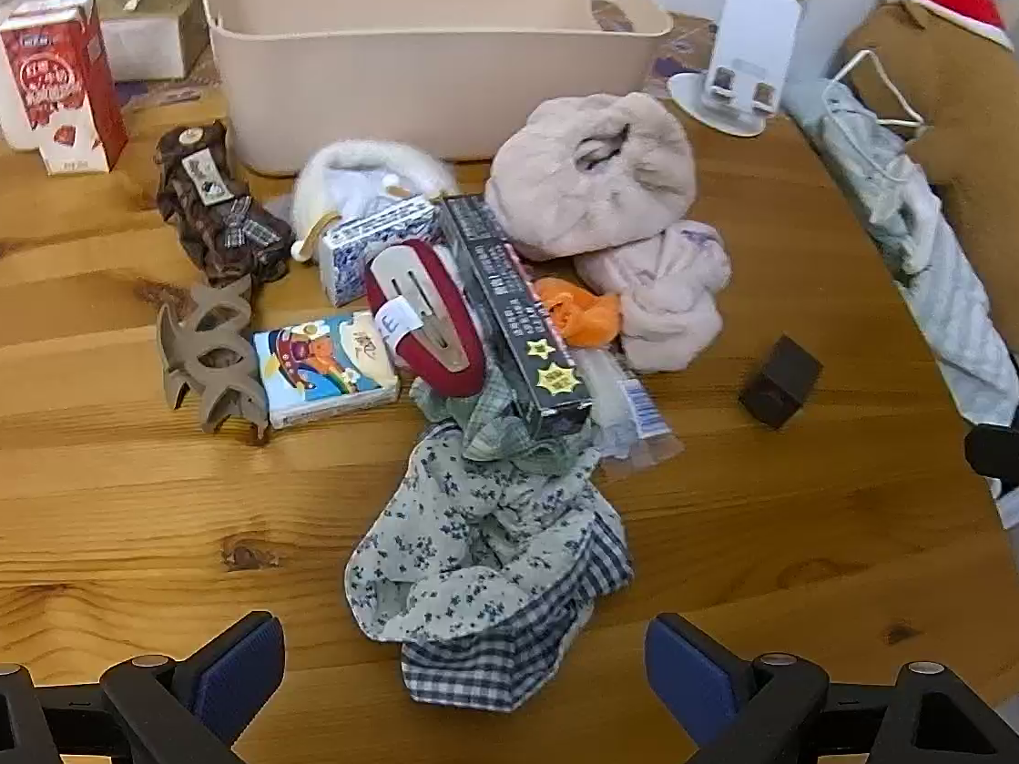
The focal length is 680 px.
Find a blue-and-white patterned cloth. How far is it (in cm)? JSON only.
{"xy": [485, 565], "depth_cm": 30.6}
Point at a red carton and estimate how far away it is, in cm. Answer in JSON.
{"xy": [50, 38], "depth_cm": 29.7}
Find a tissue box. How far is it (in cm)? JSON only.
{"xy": [157, 38], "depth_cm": 41.9}
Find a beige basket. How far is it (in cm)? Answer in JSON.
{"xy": [430, 35], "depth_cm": 32.3}
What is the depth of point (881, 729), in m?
0.071
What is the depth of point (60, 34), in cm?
29.6
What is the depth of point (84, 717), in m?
0.082
